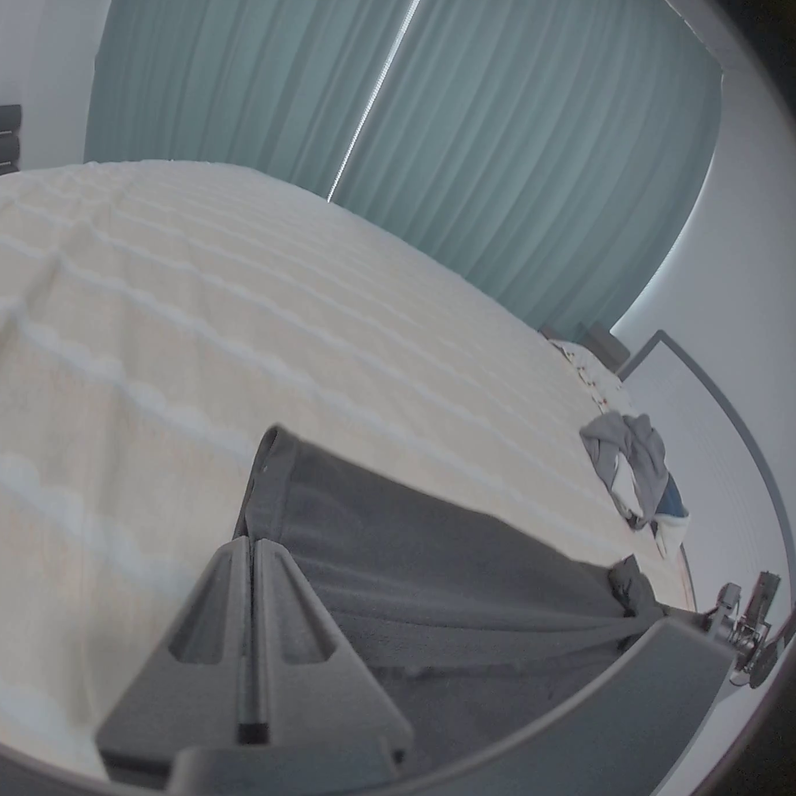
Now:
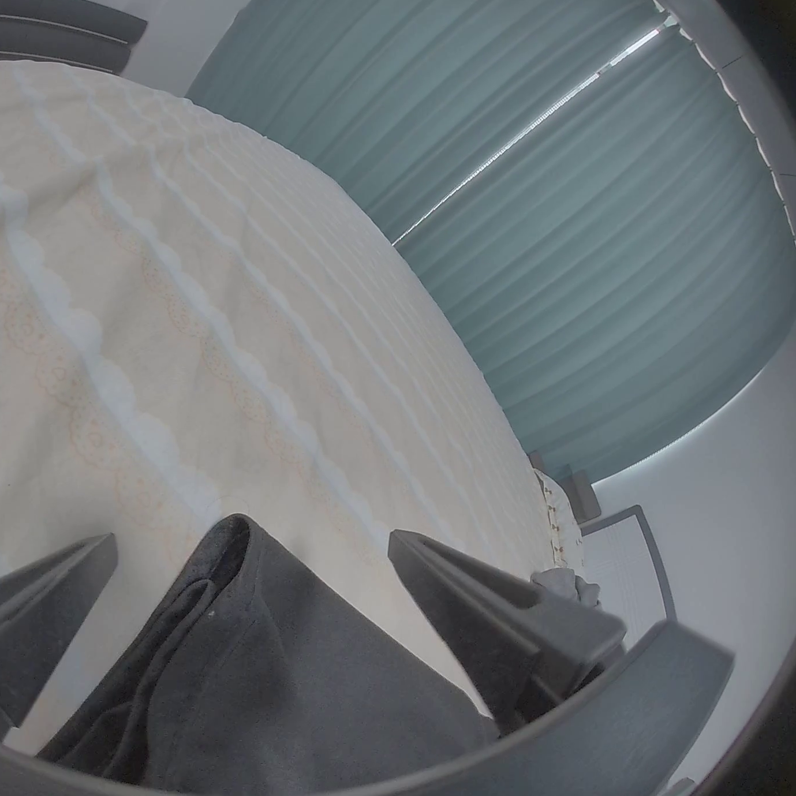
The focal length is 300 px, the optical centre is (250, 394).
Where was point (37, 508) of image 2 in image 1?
[129, 486]
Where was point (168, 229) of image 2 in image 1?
[133, 276]
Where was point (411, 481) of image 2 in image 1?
[412, 384]
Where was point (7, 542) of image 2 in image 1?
[116, 515]
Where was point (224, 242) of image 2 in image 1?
[179, 266]
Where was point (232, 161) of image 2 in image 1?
[155, 197]
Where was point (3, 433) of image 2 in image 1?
[87, 449]
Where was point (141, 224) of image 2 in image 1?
[112, 281]
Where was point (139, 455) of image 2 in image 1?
[183, 430]
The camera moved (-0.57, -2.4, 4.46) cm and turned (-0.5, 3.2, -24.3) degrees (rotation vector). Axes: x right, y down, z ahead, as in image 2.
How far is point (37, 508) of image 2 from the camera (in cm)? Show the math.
Same point in image 1: (129, 486)
Lens distortion: too large to triangulate
Depth by eye ~ 8.2 cm
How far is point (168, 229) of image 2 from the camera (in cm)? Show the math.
Same point in image 1: (133, 276)
Lens distortion: too large to triangulate
Depth by eye ~ 19.1 cm
